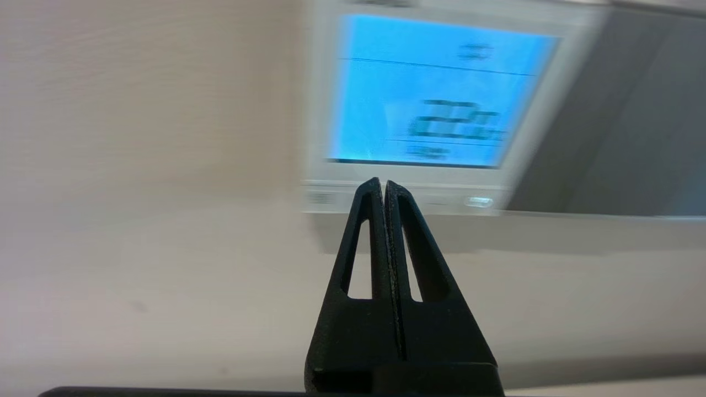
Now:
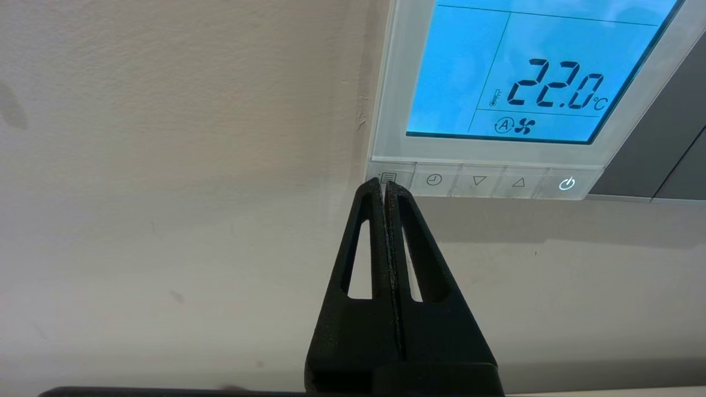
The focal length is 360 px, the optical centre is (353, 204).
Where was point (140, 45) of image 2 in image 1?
[95, 85]
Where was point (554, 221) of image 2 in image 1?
[475, 233]
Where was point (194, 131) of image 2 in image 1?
[146, 156]
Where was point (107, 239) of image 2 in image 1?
[69, 251]
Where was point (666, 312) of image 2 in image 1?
[591, 314]
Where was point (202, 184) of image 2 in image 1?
[155, 202]
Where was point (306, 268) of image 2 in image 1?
[256, 277]
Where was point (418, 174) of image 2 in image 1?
[340, 193]
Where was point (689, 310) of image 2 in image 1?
[610, 311]
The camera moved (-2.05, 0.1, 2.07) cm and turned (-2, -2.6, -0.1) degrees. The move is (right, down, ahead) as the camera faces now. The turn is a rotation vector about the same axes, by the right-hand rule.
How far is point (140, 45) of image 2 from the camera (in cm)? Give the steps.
Match in image 1: (95, 85)
Lens distortion: small
Corrected for the turn = (95, 85) rotated by (2, 2.6, 0.1) degrees = (116, 74)
Shift in y = 74 - 45 = 29 px
Pixels from centre = 74 - 204 = -130 px
Depth = (focal length * move down - pixels from centre * move ahead) / shift = (360 * 0.1 - (-130) * 2.07) / 29 = (36 - (-269.1)) / 29 = 305.1 / 29 = 10.5 cm
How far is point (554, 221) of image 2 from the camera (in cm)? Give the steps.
Match in image 1: (475, 233)
Lens distortion: small
Corrected for the turn = (475, 233) rotated by (2, 2.6, 0.1) degrees = (493, 221)
Shift in x = 493 - 554 = -61 px
Pixels from centre = 493 - 353 = 140 px
Depth = (focal length * move right - pixels from centre * move ahead) / shift = (360 * (-2.05) - 140 * 2.07) / (-61) = (-738 - 289.8) / (-61) = -1027.8 / (-61) = 16.8 cm
